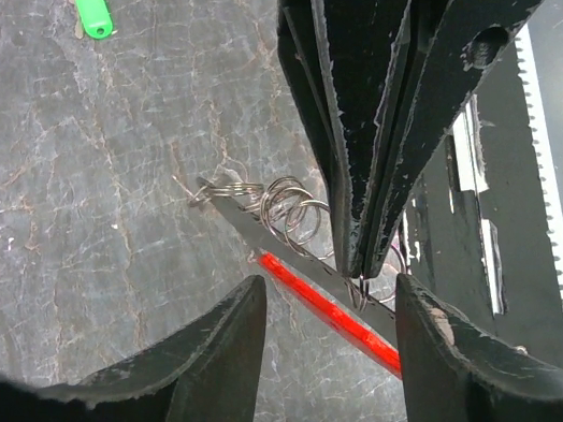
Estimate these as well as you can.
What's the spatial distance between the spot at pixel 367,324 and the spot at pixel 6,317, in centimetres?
25.4

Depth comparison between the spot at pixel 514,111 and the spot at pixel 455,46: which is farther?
spot at pixel 514,111

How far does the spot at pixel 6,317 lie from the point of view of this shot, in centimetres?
34.4

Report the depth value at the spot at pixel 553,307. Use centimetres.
32.0

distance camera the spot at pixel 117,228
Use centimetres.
35.9

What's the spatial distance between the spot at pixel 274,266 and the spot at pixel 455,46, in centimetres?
26.7

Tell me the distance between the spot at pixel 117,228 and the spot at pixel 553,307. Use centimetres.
32.9

